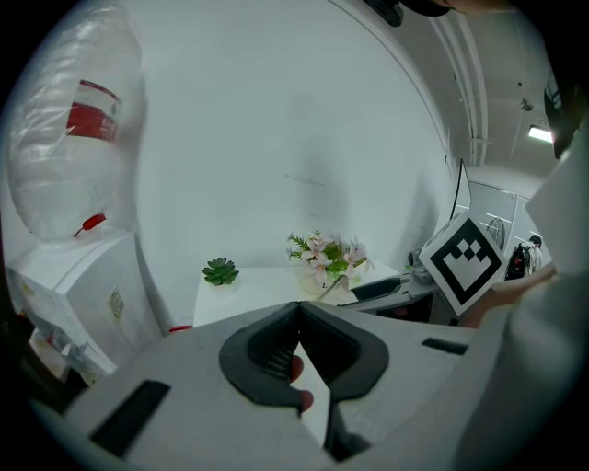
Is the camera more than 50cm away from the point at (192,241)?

No.

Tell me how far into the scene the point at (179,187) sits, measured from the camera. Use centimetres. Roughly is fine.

~30cm.

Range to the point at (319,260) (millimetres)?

~325mm.

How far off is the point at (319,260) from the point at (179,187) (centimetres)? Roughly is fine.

~42cm.

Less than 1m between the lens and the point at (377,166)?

Yes.

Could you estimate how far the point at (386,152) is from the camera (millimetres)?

~598mm.

